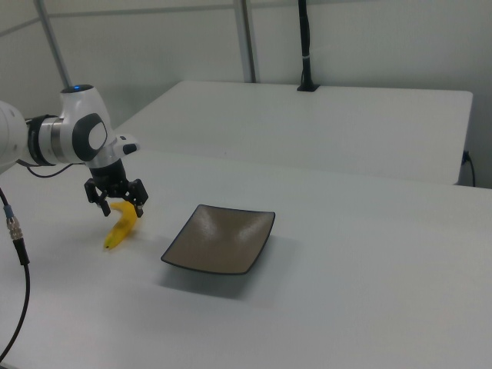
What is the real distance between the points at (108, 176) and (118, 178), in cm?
2.8
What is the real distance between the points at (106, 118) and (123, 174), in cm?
14.9
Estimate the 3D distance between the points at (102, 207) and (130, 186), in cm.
11.3
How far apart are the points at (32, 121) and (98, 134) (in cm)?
13.3
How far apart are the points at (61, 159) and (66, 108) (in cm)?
10.6
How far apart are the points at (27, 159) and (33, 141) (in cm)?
4.3
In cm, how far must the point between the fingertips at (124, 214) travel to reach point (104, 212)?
5.0
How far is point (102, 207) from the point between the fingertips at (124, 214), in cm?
5.6
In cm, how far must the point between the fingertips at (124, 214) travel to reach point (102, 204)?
5.9
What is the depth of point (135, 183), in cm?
111.1
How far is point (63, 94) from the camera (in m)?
0.970
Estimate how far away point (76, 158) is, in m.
0.938
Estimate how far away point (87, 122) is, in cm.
94.4
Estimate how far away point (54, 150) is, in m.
0.927
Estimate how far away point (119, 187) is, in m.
1.122
